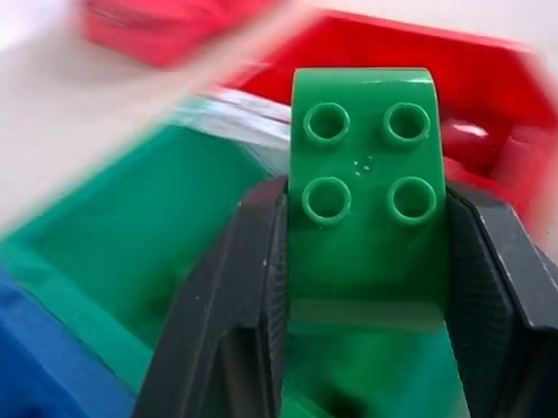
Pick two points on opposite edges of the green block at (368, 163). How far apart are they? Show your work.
Actual span ≈ 5.0 cm
Endpoints: (368, 69), (368, 323)
Span in pixels = 323 - 69 = 254 px
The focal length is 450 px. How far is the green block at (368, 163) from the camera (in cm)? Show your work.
Distance = focal length × actual span / span in pixels = 450 × 5.0 / 254 = 8.9 cm
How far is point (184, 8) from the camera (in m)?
0.43
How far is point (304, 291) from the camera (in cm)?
8.2
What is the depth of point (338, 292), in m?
0.08
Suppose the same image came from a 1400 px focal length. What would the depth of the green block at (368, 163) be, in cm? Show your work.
Distance = focal length × actual span / span in pixels = 1400 × 5.0 / 254 = 27.6 cm
